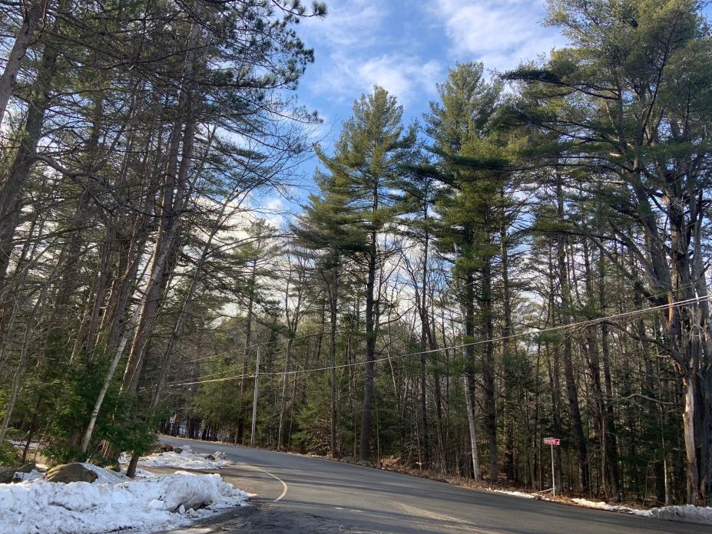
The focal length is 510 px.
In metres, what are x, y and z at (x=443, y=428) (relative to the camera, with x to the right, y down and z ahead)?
(5.16, 9.52, 29.74)

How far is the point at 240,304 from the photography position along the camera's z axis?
15144 millimetres

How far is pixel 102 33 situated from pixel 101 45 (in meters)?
0.62

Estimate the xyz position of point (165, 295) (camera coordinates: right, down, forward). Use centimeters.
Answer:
(-533, 79, 1414)

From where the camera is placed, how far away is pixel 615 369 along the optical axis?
73.8 ft

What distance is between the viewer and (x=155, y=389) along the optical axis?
39.1 feet

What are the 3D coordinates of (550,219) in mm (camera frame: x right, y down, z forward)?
(7322, -1779, 19039)

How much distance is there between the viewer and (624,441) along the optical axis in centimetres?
2286

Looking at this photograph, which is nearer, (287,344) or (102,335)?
(102,335)

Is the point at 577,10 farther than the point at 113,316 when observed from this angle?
Yes

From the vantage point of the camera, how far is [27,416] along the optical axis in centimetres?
1268

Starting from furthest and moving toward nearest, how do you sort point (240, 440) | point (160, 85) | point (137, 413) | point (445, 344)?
point (240, 440) → point (445, 344) → point (137, 413) → point (160, 85)

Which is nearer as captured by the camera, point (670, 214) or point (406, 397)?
point (670, 214)

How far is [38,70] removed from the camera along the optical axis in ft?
24.2

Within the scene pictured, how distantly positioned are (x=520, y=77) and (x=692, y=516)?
12748 millimetres

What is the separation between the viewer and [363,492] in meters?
11.7

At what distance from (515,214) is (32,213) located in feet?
62.0

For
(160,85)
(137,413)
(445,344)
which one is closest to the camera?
(160,85)

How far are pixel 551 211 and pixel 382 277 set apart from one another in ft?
35.5

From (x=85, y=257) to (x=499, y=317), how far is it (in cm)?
1555

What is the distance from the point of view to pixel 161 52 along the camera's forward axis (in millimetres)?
7042

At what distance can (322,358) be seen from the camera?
122 feet

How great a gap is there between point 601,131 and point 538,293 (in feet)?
27.8
